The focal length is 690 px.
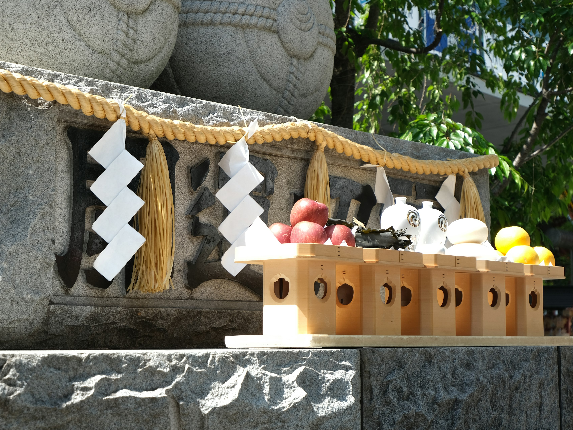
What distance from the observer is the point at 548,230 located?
1167 centimetres

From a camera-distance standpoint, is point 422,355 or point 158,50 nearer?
point 422,355

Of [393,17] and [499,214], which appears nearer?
[499,214]

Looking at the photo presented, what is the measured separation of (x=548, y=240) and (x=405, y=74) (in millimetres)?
1855

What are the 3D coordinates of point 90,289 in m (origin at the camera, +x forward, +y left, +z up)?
(2.16, 0.62, -0.24)

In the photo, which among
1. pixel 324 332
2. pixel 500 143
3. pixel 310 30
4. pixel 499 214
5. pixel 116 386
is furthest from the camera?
pixel 500 143

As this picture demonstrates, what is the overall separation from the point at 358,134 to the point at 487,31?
3.47 metres

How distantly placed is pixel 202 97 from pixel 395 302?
48.6 inches

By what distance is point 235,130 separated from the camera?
242cm

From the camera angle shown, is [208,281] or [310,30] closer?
[208,281]

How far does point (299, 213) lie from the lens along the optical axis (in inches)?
83.4

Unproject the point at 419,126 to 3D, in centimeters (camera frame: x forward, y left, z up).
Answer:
(417, -81, 53)

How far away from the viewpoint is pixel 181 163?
239cm

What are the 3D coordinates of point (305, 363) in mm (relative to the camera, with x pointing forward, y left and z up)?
(1881, -53, -407)

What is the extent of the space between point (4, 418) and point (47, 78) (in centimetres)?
110

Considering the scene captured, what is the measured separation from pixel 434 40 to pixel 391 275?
3507 mm

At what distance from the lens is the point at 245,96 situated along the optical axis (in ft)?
9.28

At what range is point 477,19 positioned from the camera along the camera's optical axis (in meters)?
5.66

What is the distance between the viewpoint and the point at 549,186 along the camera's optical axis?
210 inches

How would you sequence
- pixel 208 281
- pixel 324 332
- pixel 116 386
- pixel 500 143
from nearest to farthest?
pixel 116 386, pixel 324 332, pixel 208 281, pixel 500 143

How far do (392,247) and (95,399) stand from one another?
3.45ft

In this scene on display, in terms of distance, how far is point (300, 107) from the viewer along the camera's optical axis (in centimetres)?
303

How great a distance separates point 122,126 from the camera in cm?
217
